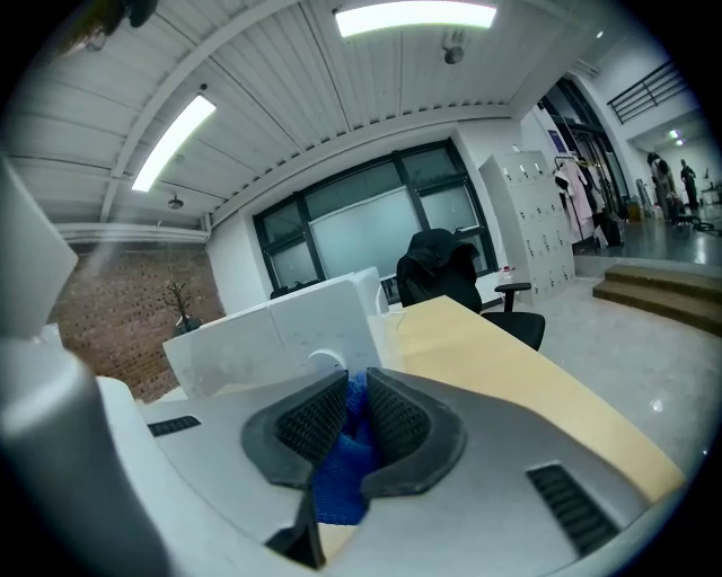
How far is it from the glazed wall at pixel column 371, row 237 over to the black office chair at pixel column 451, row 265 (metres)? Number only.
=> 1.70
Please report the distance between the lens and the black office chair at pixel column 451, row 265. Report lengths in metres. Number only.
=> 1.05
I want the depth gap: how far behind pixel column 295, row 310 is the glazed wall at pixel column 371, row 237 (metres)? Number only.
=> 2.43
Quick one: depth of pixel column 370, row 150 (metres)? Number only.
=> 2.12
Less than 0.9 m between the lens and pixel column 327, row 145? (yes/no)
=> No.
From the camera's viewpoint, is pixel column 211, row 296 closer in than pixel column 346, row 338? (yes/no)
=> No.
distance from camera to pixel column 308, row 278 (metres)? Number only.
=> 2.84
